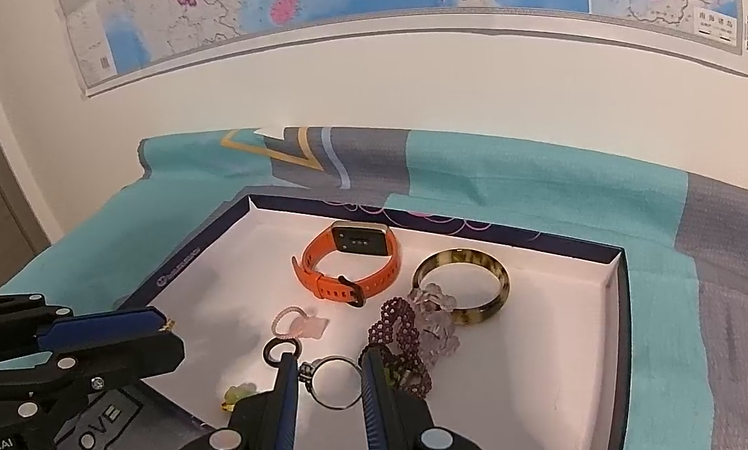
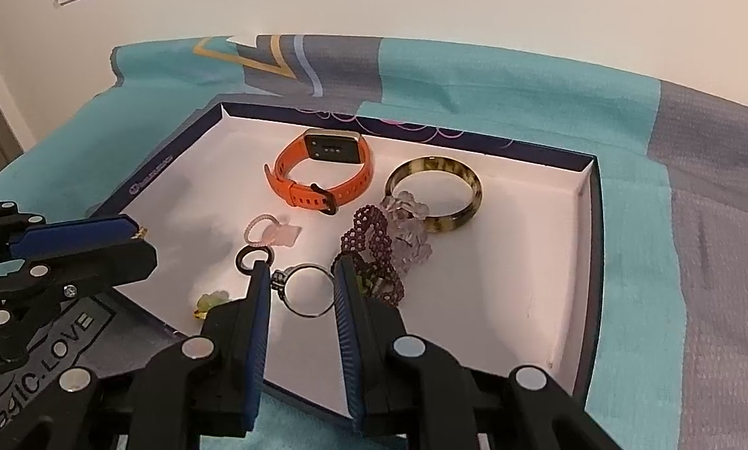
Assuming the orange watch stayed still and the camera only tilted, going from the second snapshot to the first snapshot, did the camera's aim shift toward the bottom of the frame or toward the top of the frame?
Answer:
toward the top of the frame
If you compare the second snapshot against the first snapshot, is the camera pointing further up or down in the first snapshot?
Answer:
up
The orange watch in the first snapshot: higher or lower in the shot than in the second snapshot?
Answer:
lower
